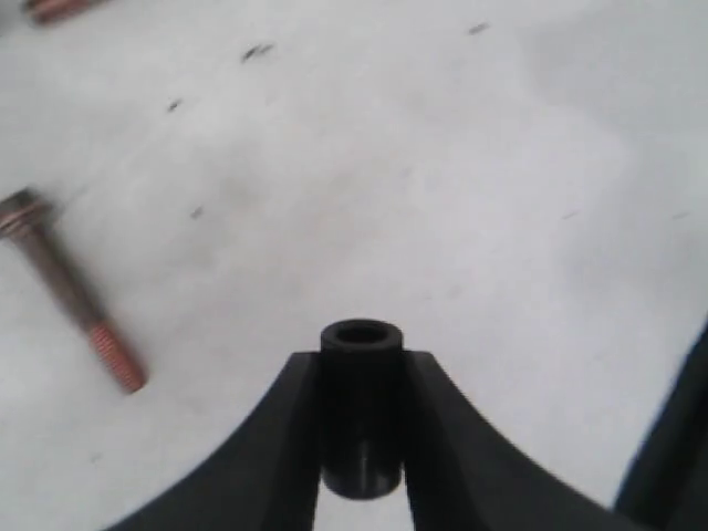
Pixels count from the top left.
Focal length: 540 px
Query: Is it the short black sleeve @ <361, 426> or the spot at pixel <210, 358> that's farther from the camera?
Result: the spot at pixel <210, 358>
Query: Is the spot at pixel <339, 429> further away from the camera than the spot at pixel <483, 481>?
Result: yes
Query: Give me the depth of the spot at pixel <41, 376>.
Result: about 18.5 centimeters
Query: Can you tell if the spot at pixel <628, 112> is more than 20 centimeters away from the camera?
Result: yes
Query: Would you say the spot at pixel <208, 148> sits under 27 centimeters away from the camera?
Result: yes
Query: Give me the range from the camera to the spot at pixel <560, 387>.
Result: about 30.5 centimeters
